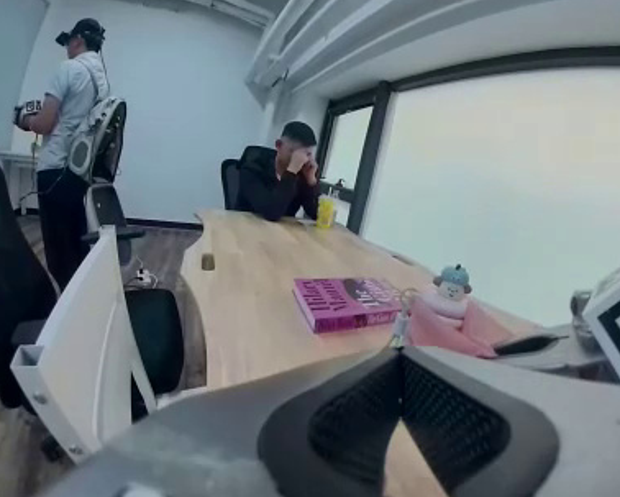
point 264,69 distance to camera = 92.5 inches
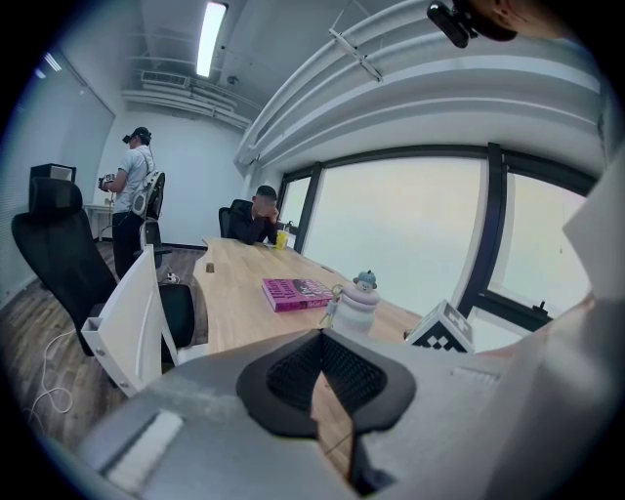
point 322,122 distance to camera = 45.5 inches
